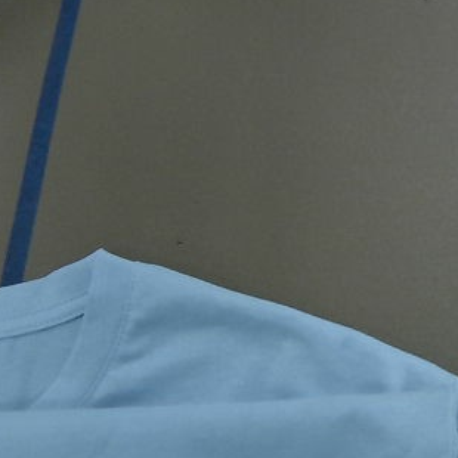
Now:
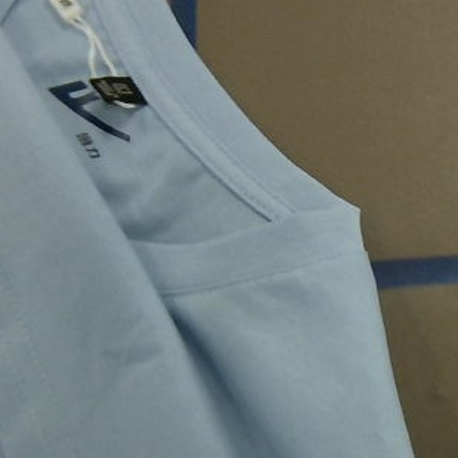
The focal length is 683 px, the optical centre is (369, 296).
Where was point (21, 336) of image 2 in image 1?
out of view
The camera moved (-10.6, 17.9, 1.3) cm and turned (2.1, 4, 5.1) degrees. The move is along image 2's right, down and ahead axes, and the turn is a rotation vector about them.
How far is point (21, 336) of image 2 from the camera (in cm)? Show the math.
Match in image 1: out of view, so can't triangulate
Estimated depth ≈ 20.8 cm
